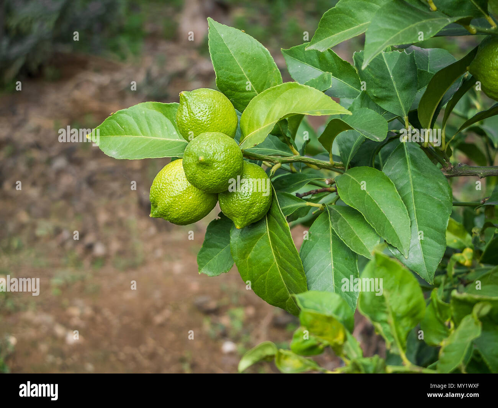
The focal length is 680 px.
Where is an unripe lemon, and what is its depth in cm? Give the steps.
Location: (247, 197)
Endpoints: (235, 225), (262, 168)
Apparent size = √((262 − 235)² + (225 − 168)²) = 63 px
Physical size ≈ 5.8 cm
Distance = focal length × physical size ÷ apparent size = 680 × 5.8 ÷ 63 = 62.6 cm
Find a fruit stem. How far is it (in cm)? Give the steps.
Location: (295, 160)
Endpoints: (243, 154), (343, 167)
Apparent size = √((343 − 243)² + (167 − 154)²) = 101 px
Physical size ≈ 10.1 cm
Distance = focal length × physical size ÷ apparent size = 680 × 10.1 ÷ 101 = 68.0 cm
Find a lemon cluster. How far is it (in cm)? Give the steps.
Location: (209, 167)
Endpoints: (200, 88), (237, 227)
Apparent size = √((237 − 200)² + (227 − 88)²) = 144 px
Physical size ≈ 13.3 cm
Distance = focal length × physical size ÷ apparent size = 680 × 13.3 ÷ 144 = 62.8 cm
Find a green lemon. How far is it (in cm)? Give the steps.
Location: (178, 197)
Endpoints: (154, 177), (203, 217)
Apparent size = √((203 − 154)² + (217 − 177)²) = 63 px
Physical size ≈ 5.9 cm
Distance = focal length × physical size ÷ apparent size = 680 × 5.9 ÷ 63 = 63.7 cm
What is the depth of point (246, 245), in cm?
65.2
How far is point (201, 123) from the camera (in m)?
0.619
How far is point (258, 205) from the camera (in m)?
0.621
